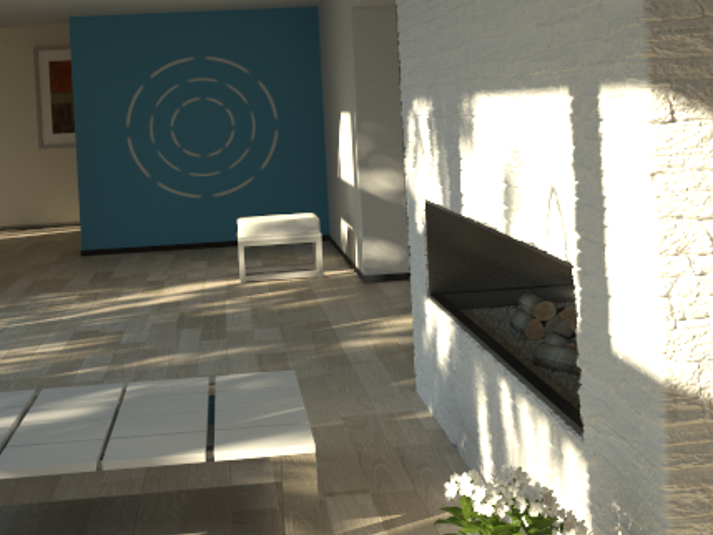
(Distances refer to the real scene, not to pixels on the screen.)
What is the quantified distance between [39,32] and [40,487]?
13.7m

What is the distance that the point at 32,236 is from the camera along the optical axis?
53.5 feet

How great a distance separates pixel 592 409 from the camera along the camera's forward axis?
3.30m

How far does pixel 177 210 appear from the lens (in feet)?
45.1

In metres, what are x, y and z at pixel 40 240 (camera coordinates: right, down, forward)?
(-3.33, -0.30, 15.79)

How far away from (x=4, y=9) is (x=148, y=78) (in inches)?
70.6

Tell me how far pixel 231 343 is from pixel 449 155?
329cm

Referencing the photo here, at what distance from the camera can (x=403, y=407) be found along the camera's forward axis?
6224 millimetres

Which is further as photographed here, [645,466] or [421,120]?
[421,120]

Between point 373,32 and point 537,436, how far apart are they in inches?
265

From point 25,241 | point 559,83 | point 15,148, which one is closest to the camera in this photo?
point 559,83

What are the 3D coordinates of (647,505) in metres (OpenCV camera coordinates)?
(0.57, 0.47, 2.92)

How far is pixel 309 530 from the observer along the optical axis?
4.34 meters

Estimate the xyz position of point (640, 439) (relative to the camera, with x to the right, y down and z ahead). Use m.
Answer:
(0.56, 0.34, 2.92)

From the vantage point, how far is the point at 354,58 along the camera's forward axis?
10.3 m

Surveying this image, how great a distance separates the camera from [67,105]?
17.3m

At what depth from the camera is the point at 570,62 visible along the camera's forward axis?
326cm

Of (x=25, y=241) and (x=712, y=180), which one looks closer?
(x=712, y=180)

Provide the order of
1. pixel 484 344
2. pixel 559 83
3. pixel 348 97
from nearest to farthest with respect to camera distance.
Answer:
pixel 559 83 → pixel 484 344 → pixel 348 97

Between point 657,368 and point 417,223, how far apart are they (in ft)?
11.0

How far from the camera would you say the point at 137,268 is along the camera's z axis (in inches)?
488

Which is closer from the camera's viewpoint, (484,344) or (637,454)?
(637,454)

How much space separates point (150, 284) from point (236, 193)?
2.79m
